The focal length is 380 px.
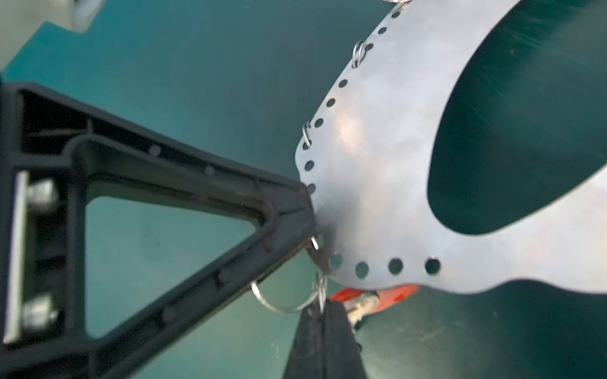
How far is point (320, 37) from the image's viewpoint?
191mm

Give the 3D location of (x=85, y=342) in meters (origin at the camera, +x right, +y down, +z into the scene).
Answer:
(-0.039, 0.025, 0.077)

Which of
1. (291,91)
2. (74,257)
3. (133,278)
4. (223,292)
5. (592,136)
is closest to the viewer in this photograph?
(74,257)

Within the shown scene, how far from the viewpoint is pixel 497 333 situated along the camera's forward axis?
13.3 centimetres

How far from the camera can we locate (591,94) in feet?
0.40

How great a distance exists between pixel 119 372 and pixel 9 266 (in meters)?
0.03

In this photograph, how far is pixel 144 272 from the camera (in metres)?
0.24

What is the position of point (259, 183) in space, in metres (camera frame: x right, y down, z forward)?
(-0.013, -0.003, 0.118)

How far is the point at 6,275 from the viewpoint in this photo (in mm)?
72

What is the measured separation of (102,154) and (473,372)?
0.13 metres

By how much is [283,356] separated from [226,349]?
0.03 meters

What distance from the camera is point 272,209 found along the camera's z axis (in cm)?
11.7

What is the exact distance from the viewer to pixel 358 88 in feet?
0.51

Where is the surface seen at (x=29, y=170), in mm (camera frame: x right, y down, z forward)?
(-54, -4, 78)

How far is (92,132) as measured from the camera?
8.9 centimetres

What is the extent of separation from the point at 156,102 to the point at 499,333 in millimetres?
236

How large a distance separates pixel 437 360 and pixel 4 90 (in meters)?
0.14

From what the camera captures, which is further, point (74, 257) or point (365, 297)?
point (365, 297)

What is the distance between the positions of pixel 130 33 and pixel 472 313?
1.015 feet

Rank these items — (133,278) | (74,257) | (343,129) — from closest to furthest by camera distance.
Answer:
(74,257) → (343,129) → (133,278)

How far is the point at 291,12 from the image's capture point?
0.21 m

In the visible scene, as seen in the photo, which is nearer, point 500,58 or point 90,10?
point 90,10

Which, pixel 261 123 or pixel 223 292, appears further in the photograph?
pixel 261 123
